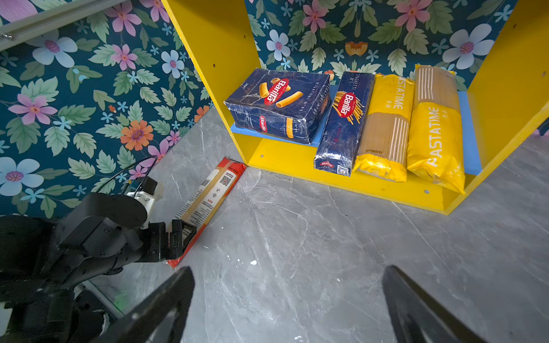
Depth to the wide Barilla box at pixel column 279, row 103, please.
=> About 15.4 inches
Say the depth of the yellow-ended bag at pixel column 382, row 149.
=> About 12.3 inches
Shift needed to aim at the wide Barilla box at pixel column 279, row 103, excluding any forward motion?
=> Left: 0.4 inches; up: 0.7 inches
Sideways, where's the yellow-ended bag at pixel column 382, row 149 compared to the fingertips?
=> Right: 6.2 inches
